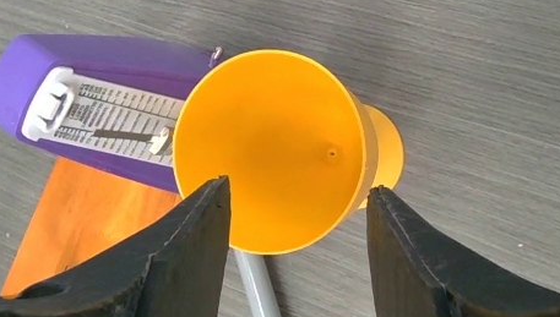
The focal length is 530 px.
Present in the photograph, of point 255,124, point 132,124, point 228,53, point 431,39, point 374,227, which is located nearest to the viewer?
point 374,227

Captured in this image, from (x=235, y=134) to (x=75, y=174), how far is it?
20.9cm

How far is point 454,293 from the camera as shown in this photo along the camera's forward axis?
0.238 feet

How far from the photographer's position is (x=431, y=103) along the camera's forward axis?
1.163ft

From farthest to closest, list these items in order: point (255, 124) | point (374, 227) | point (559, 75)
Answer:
1. point (559, 75)
2. point (255, 124)
3. point (374, 227)

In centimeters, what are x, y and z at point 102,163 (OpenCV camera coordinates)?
(-8.7, 0.2, 26.4)

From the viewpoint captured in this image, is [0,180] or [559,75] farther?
[0,180]

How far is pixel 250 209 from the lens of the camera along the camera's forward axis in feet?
0.835

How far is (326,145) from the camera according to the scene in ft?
1.031

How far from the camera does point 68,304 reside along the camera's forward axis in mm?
66

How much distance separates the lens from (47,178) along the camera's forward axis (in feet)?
1.505

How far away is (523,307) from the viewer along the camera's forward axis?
0.065m

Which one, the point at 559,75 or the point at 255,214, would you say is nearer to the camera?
the point at 255,214

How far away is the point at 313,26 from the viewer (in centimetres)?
38.4

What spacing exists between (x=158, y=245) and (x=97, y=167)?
179 mm

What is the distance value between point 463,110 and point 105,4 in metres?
0.302

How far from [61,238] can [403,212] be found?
0.371 metres

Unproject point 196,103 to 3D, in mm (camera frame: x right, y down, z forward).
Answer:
(-36, -24, 231)

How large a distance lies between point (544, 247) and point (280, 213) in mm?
184

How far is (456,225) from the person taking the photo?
1.139 ft

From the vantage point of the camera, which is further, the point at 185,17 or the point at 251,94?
the point at 185,17

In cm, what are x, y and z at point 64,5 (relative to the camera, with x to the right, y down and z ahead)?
(-18.6, -13.3, 46.0)

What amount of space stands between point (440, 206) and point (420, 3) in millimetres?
140
